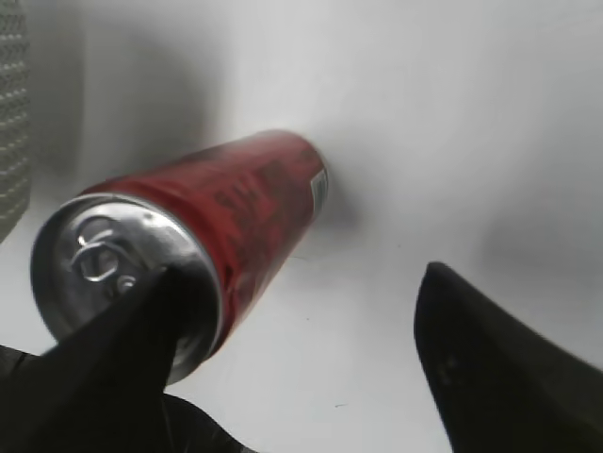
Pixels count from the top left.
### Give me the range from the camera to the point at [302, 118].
0.237m

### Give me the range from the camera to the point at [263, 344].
0.279m

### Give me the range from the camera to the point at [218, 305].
0.114m

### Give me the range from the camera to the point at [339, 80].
0.228m

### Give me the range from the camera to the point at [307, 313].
0.267m

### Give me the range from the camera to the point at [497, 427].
0.082m

